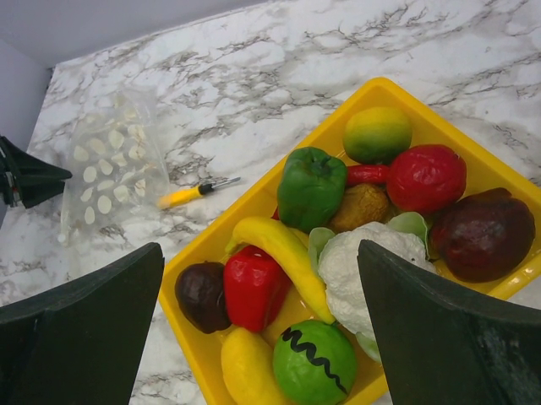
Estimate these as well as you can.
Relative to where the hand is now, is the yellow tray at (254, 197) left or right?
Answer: Left.
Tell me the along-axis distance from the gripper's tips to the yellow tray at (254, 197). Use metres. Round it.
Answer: ~0.18 m.
